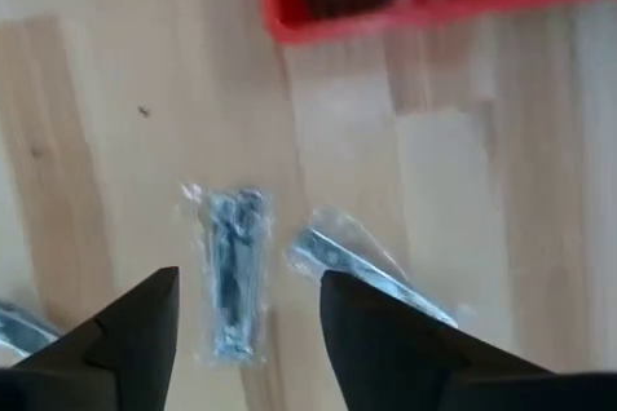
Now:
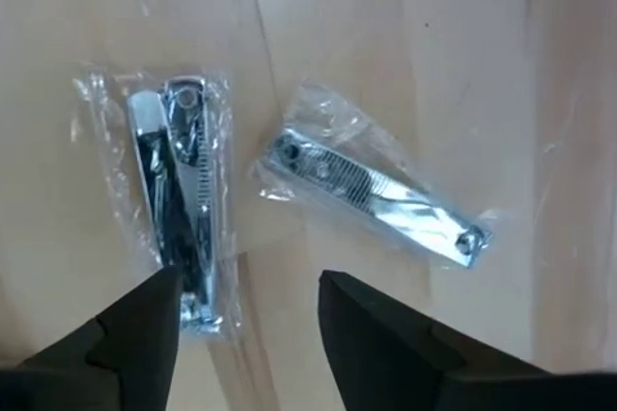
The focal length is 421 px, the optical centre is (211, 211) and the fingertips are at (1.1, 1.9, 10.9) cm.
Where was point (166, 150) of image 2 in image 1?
[230, 232]
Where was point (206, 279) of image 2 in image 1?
[244, 320]
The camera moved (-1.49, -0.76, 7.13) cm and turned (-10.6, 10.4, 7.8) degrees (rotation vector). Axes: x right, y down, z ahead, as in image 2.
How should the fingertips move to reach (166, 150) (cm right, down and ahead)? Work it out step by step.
Same point in image 1: (230, 232)
Lens distortion: small
With the camera's turn undone = (230, 232) rotated by (10.6, -10.4, -7.8) degrees = (150, 156)
Shift in x = 150 - 166 = -16 px
Pixels from centre = 150 - 211 = -61 px
Depth = (focal length × move right - pixels from centre × move ahead) / shift = (421 × (-1.49) - (-61) × 7.13) / (-16) = (-627.29 - (-434.93)) / (-16) = -192.36 / (-16) = 12.0 cm
Right of the camera = (x - centre x) × depth / focal length = (166 - 211) × 12.0 / 421 = -1.3 cm
Down from the camera = (y - centre y) × depth / focal length = (150 - 211) × 12.0 / 421 = -1.7 cm
Offset = (right, down, depth) - fingertips = (-1.3, -1.7, 12.0) - (1.1, 1.9, 10.9) = (-2.4, -3.6, 1.1) cm
Between the fingers? no
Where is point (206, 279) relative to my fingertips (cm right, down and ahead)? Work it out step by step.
Same point in image 1: (244, 320)
Lens distortion: small
With the camera's turn undone = (244, 320) rotated by (10.6, -10.4, -7.8) degrees = (176, 240)
Shift in y = 240 - 279 = -39 px
Pixels from centre = 240 - 211 = 29 px
Depth = (focal length × move down - pixels from centre × move ahead) / shift = (421 × (-0.76) - 29 × 7.13) / (-39) = (-319.96 - 206.77) / (-39) = -526.73 / (-39) = 13.5 cm
Right of the camera = (x - centre x) × depth / focal length = (206 - 211) × 13.5 / 421 = -0.2 cm
Down from the camera = (y - centre y) × depth / focal length = (279 - 211) × 13.5 / 421 = 2.2 cm
Offset = (right, down, depth) - fingertips = (-0.2, 2.2, 13.5) - (1.1, 1.9, 10.9) = (-1.3, 0.3, 2.6) cm
Between the fingers? no
